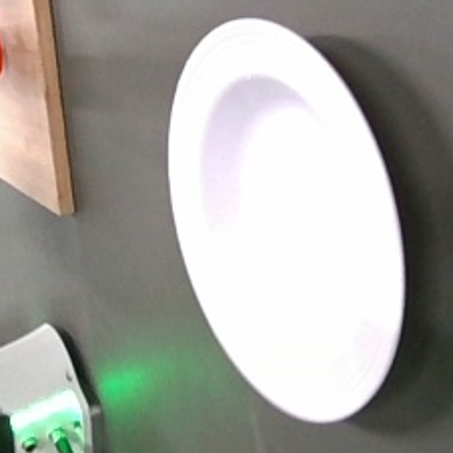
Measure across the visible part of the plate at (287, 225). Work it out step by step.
True size ≈ 21.0 cm
Edge pixels: (236, 20), (336, 419)
Size in the image = sqrt((336 - 236)^2 + (419 - 20)^2) = 411 px
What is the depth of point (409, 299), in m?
0.384
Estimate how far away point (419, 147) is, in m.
0.361
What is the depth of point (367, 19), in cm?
37.4
